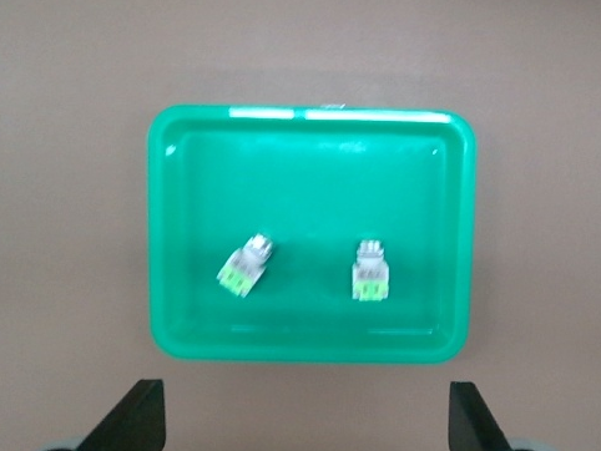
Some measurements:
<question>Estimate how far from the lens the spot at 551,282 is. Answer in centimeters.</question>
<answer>~50.9 centimeters</answer>
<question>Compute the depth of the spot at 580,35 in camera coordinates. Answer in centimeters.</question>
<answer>~47.4 centimeters</answer>
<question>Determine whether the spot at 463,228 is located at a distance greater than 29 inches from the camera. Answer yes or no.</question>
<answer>no</answer>
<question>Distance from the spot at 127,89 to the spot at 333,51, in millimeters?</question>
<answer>~219 millimeters</answer>
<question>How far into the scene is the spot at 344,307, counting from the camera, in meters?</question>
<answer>~0.530 meters</answer>
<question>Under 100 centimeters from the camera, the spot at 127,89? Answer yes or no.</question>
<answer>yes</answer>
